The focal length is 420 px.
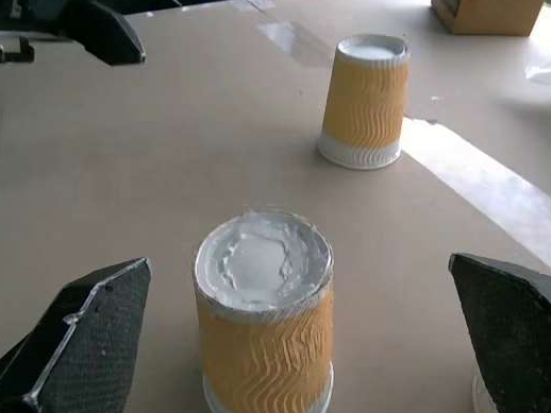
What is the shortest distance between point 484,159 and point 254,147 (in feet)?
0.617

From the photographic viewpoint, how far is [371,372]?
207 mm

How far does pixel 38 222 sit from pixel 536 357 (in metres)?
0.310

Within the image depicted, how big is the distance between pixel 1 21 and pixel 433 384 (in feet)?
0.965

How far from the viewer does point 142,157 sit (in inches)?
13.88

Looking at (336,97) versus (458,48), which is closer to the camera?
(336,97)

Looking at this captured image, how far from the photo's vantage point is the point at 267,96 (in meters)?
0.432

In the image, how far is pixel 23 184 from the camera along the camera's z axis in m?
0.328

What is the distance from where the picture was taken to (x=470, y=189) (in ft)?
1.037

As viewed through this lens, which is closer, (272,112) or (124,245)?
(124,245)

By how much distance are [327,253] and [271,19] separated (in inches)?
21.27

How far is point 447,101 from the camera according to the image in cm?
41.6

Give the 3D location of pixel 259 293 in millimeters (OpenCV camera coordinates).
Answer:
(-6, 31, 150)

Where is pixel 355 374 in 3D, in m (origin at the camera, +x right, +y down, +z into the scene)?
(0.040, 0.084, 0.206)

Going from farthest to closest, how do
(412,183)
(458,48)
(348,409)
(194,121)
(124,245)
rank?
(458,48) > (194,121) > (412,183) > (124,245) > (348,409)

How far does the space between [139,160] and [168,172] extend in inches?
1.29

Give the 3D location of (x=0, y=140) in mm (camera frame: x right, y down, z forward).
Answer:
(-255, -61, 379)

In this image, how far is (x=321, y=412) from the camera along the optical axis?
0.623 feet

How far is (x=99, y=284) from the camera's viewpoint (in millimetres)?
75

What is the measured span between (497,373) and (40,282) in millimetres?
255

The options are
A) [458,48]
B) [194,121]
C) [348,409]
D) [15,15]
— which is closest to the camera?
[348,409]

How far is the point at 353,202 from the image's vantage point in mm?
305

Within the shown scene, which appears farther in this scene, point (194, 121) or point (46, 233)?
point (194, 121)
